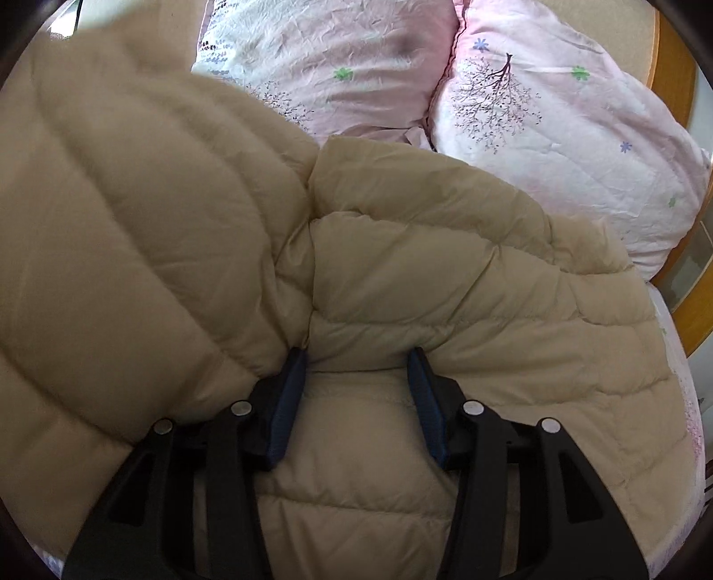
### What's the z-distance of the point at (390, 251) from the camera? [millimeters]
112 mm

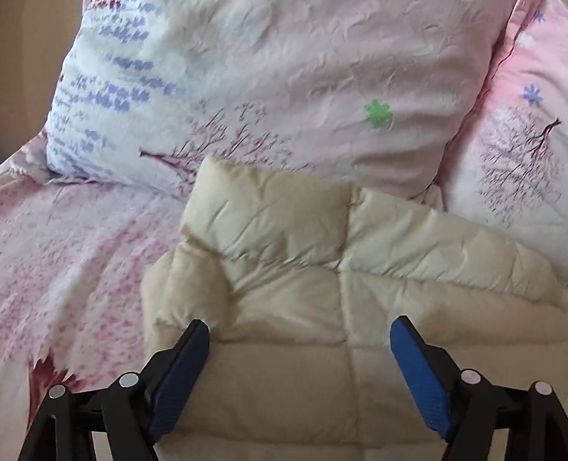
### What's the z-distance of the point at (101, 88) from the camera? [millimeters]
166 mm

